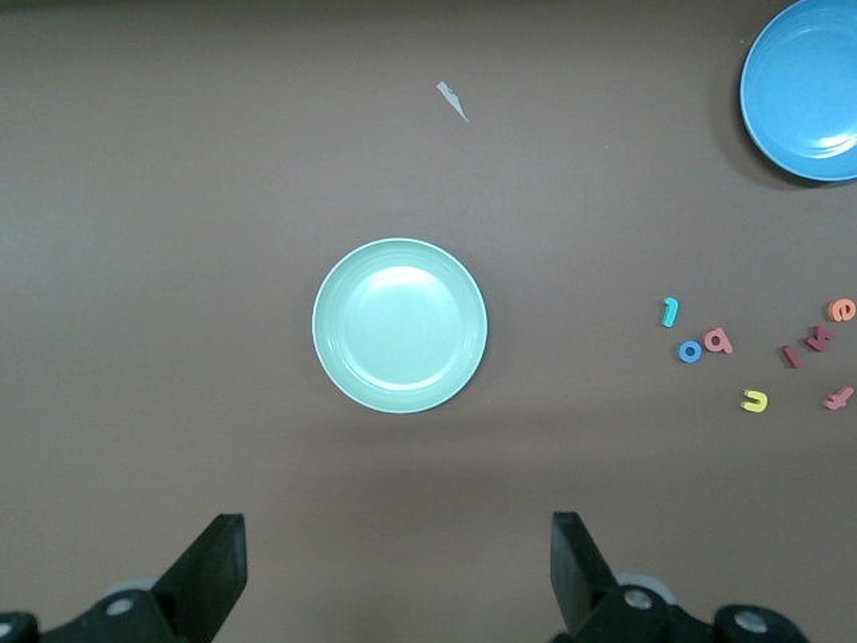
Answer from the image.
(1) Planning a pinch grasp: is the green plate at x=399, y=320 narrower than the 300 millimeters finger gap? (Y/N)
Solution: Y
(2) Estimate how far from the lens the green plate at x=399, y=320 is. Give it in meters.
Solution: about 0.604 meters
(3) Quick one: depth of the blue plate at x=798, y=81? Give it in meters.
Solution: about 0.565 meters
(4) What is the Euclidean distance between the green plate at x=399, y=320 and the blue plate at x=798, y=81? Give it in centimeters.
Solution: about 51.4 centimeters
